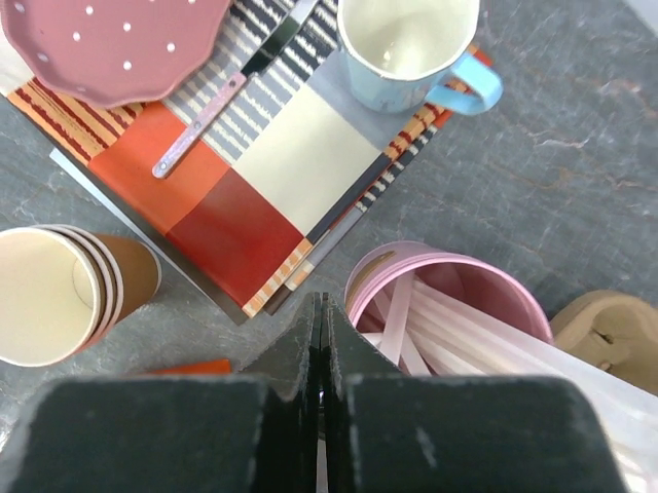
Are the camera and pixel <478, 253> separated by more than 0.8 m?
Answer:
no
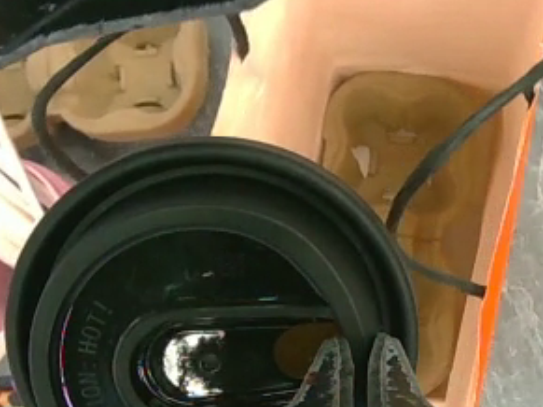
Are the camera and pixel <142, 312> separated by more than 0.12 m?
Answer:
yes
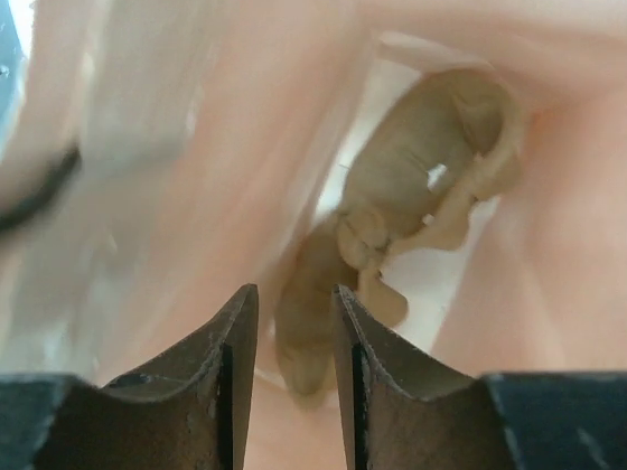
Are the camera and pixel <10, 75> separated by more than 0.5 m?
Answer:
no
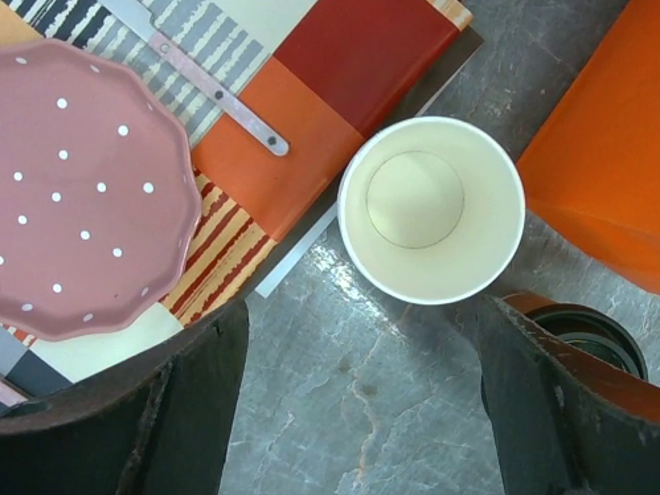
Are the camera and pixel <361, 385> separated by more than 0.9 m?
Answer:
no
